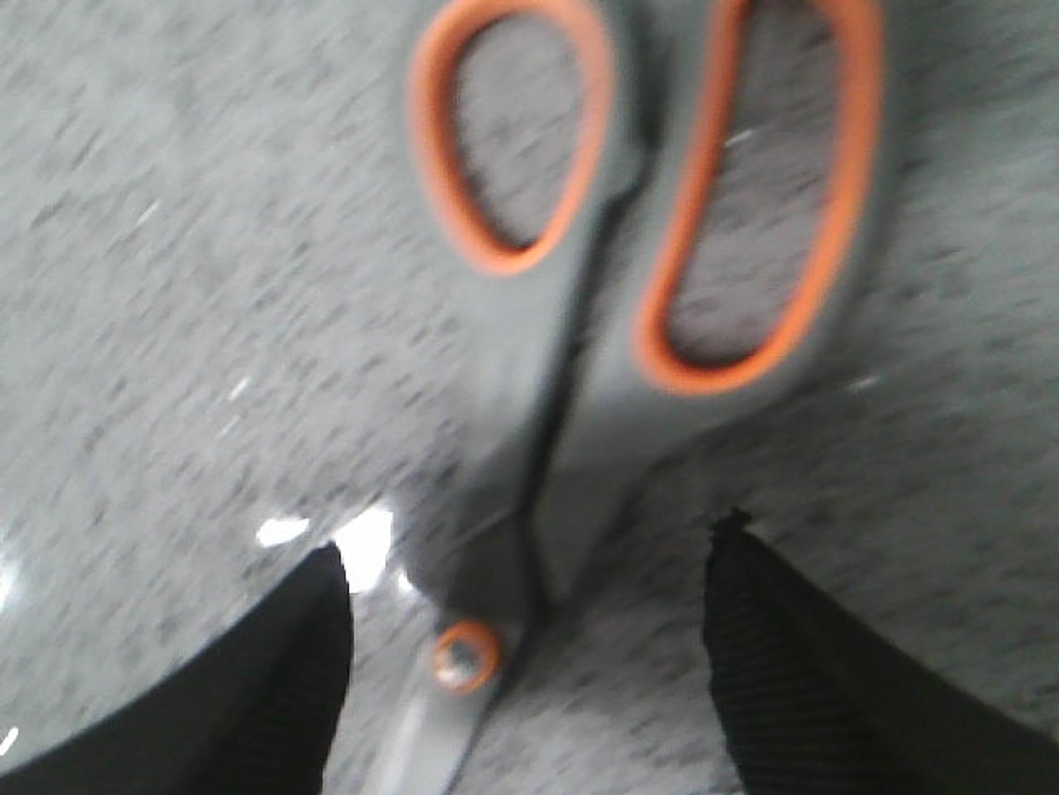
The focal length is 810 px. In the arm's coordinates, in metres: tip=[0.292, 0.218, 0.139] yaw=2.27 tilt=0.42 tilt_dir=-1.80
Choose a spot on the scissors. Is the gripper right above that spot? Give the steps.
Scissors: pixel (565, 438)
Going straight down, the gripper lands at: (574, 559)
Gap right in the picture ≈ -0.001 m
Gap up in the picture ≈ 0.022 m
Picture right, in the arm's axes = (cos(yaw), sin(yaw)) = (cos(2.27), sin(2.27)) = (-0.644, 0.765)
Picture up, in the arm's axes = (-sin(yaw), cos(yaw)) = (-0.765, -0.644)
Move = gap right × picture right + gap up × picture up = -0.001 × (-0.644, 0.765) + 0.022 × (-0.765, -0.644) = (-0.016, -0.015) m
Goal = tip + move = (0.292, 0.218) + (-0.016, -0.015) = (0.276, 0.203) m
Distance to move = √((-0.016)² + (-0.015)²) = 0.022 m
Lined up (within 0.02 m)? 0.022 ≥ 0.02, so no
